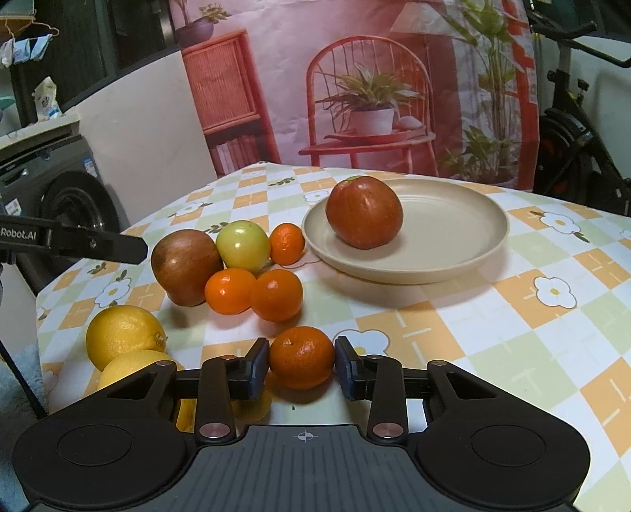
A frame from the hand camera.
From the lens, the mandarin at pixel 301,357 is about 13cm away.
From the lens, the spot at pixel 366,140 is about 85cm away.
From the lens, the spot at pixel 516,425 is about 5cm away.
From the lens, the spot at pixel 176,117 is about 102cm away.
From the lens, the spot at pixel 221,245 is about 23cm away.
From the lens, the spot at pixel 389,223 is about 23cm away.
